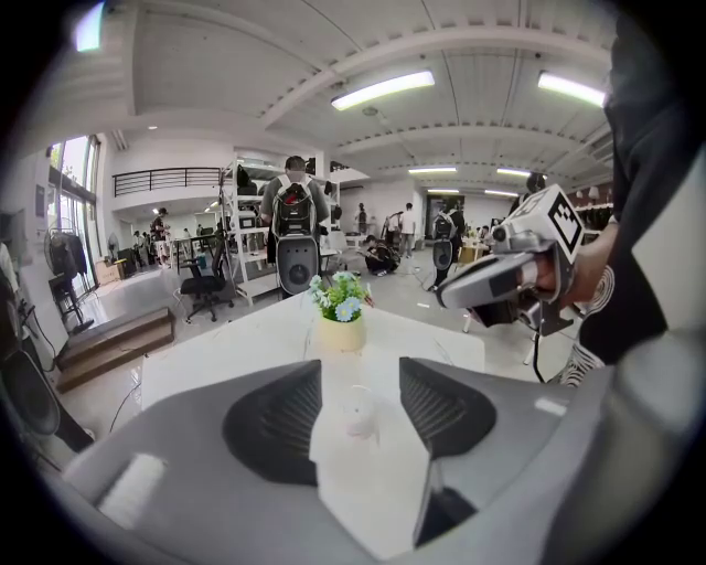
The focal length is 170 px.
Prompt: Which object, point x=232, y=265 or the container @ x=359, y=409, has more distance to the camera?
Response: point x=232, y=265

Prompt: Which object, point x=342, y=237 or point x=375, y=205, has more distance to the camera?
Response: point x=375, y=205

Prompt: Which object, point x=335, y=296 or point x=409, y=193, has more distance to the camera?
Response: point x=409, y=193

Prompt: Which object, point x=396, y=388 or point x=245, y=329, has more distance to the camera?
Response: point x=245, y=329

Prompt: Next, the distance between the container @ x=359, y=409 and point x=245, y=329.
Response: 41 cm

